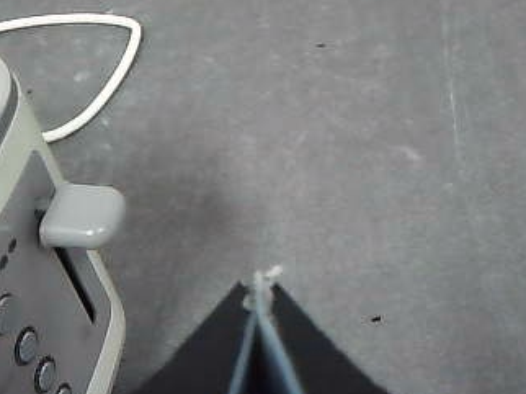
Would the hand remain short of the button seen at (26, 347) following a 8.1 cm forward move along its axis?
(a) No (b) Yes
b

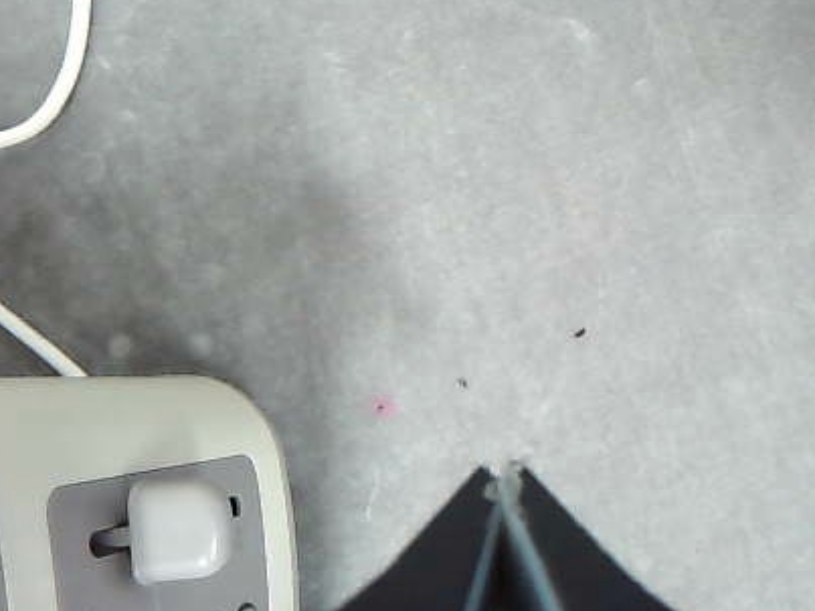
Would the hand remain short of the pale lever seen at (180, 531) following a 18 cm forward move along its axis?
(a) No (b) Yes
a

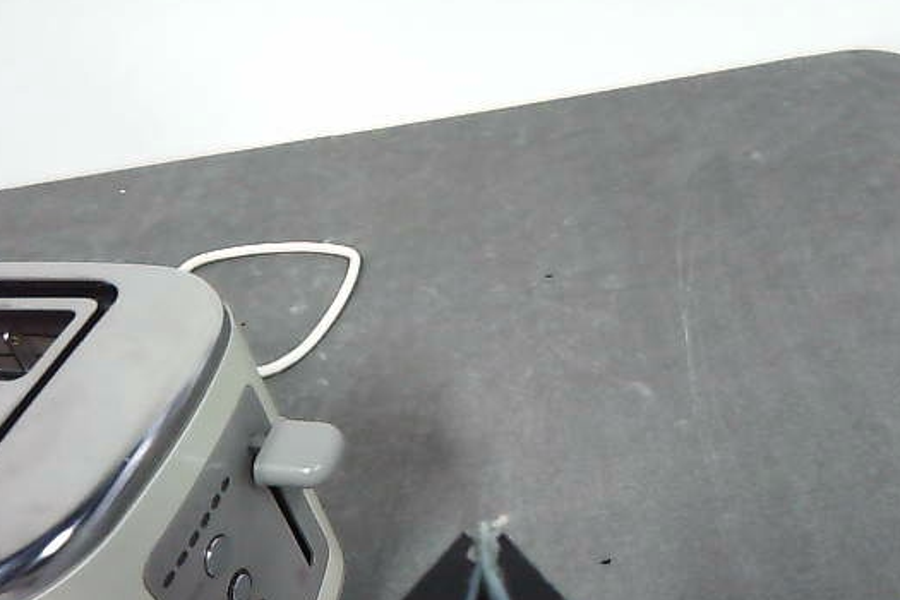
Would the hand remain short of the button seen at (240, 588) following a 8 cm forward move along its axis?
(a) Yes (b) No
a

